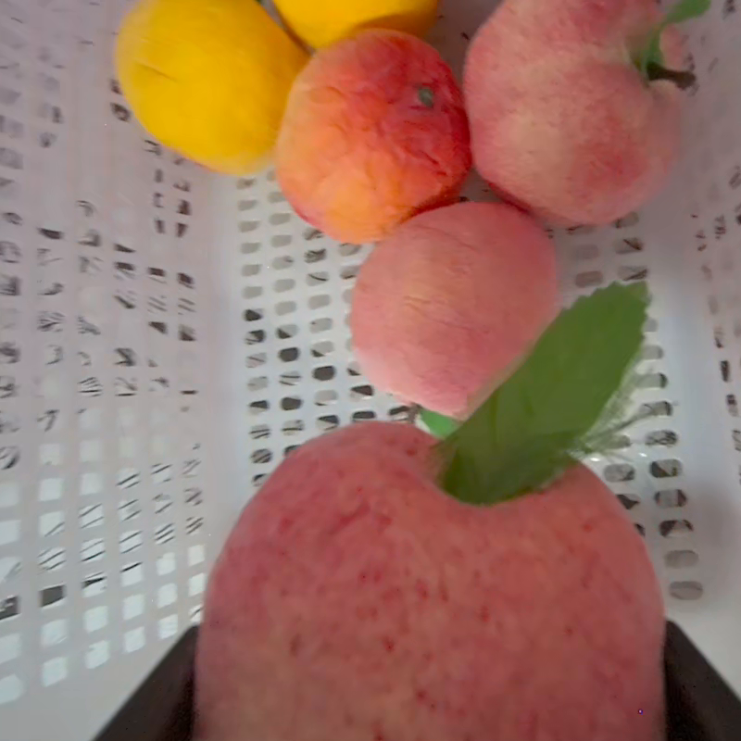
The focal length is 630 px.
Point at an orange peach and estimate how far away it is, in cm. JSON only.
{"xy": [454, 295], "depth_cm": 18.1}
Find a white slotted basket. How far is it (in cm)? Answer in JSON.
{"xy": [139, 349], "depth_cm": 23.9}
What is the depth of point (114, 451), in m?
0.22
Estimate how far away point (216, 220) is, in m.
0.28
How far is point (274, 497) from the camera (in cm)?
8.3
